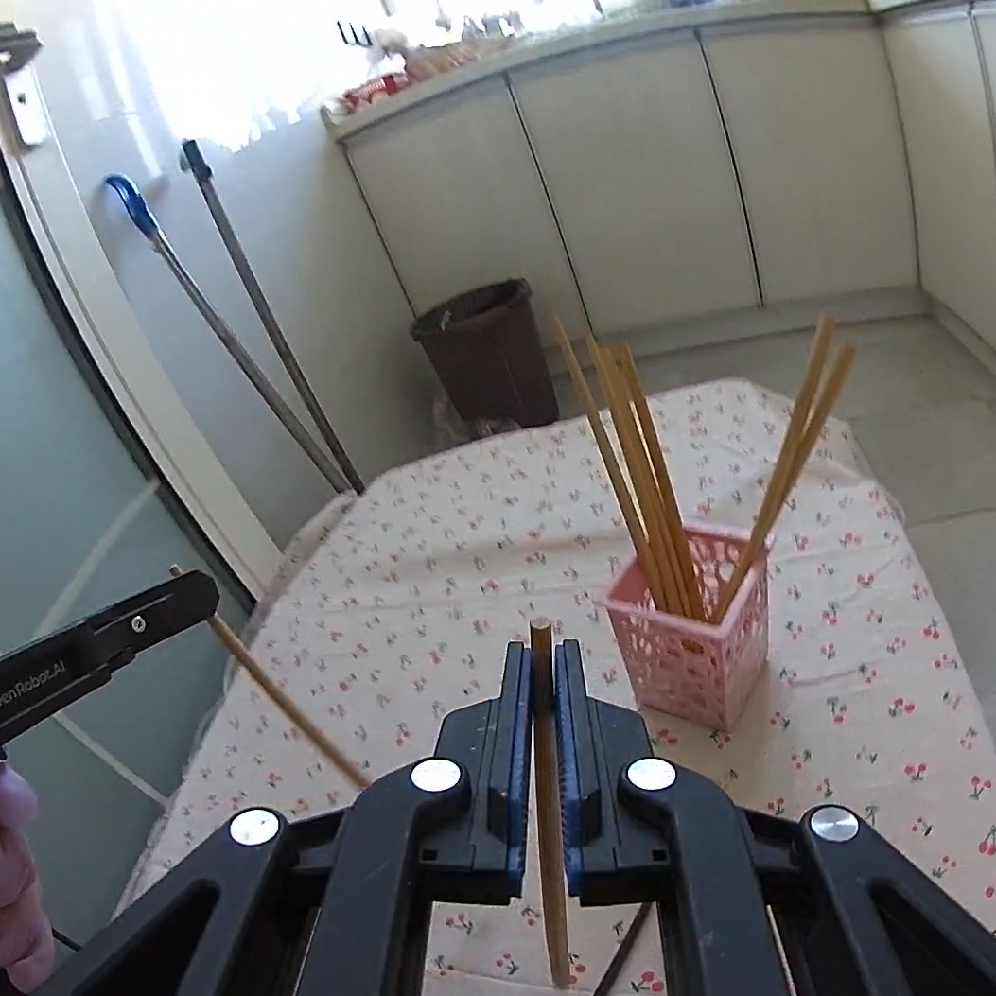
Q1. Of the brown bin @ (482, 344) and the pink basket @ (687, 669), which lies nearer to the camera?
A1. pink basket

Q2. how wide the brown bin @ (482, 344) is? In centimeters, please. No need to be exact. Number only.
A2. 22

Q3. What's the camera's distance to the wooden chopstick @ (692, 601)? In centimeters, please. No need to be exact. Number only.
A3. 34

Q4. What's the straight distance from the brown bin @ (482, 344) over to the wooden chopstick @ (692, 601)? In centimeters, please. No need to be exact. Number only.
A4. 84

